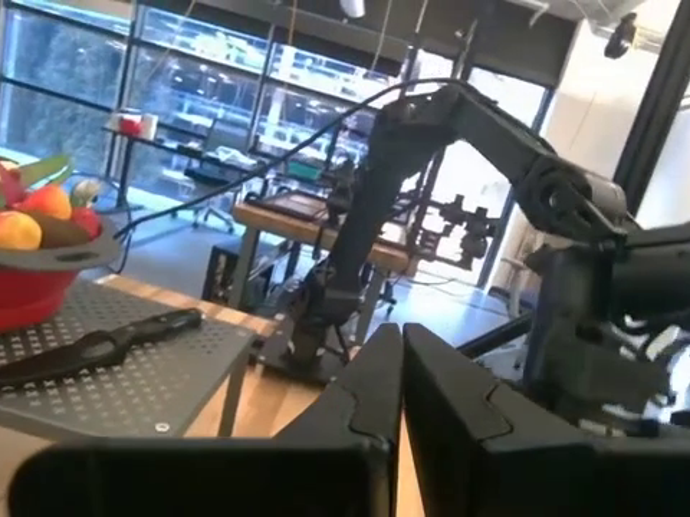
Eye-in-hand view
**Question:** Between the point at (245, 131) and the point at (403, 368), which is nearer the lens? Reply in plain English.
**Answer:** I'd say the point at (403, 368).

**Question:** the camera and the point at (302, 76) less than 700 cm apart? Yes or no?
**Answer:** yes

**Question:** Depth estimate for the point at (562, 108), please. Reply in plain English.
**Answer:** Approximately 393 cm.

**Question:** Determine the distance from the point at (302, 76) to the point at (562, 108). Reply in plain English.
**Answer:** Straight line: 235 cm.

